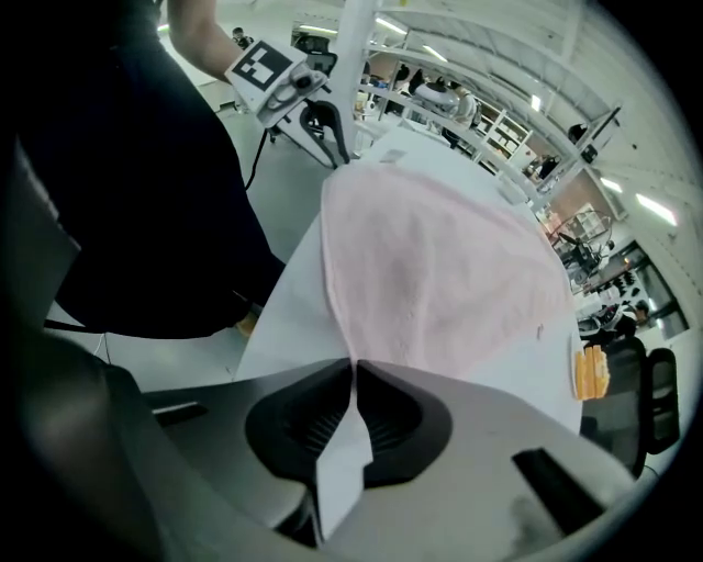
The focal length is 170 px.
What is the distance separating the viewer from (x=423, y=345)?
135 mm

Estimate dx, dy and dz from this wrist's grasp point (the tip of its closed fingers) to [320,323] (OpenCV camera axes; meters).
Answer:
(-0.017, -0.016, 0.016)

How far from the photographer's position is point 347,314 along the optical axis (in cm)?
13.5

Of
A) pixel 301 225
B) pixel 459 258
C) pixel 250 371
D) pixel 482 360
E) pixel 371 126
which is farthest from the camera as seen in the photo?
pixel 371 126

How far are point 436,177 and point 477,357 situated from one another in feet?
1.051

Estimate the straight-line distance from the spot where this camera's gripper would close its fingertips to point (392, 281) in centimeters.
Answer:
7.7

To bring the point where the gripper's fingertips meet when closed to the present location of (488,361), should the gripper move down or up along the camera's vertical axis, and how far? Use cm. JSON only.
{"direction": "down", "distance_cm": 3.6}

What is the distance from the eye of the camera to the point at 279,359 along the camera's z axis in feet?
0.343

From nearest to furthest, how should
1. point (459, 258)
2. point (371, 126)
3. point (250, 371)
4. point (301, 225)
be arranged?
point (250, 371) < point (459, 258) < point (301, 225) < point (371, 126)

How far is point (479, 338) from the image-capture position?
13.8 centimetres

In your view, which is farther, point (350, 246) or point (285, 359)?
point (350, 246)

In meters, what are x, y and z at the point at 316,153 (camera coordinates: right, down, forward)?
(-0.046, -0.162, 0.189)

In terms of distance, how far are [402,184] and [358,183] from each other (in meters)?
0.071

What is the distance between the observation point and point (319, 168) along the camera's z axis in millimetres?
1468

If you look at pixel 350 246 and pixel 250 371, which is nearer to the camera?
pixel 250 371

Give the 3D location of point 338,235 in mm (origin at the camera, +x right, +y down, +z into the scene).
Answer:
(-13, -39, 160)

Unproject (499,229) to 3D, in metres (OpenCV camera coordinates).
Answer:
(0.268, -0.082, 0.237)

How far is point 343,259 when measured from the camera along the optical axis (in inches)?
5.90

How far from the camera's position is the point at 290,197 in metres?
1.241

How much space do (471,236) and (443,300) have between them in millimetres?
125

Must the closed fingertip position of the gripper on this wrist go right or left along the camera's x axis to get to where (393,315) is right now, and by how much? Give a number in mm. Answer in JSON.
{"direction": "right", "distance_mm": 43}

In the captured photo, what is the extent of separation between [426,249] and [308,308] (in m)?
0.135

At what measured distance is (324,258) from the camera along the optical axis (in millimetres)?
147

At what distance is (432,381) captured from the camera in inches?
2.64

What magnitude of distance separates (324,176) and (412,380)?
1706 millimetres

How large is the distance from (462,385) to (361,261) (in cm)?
11.9
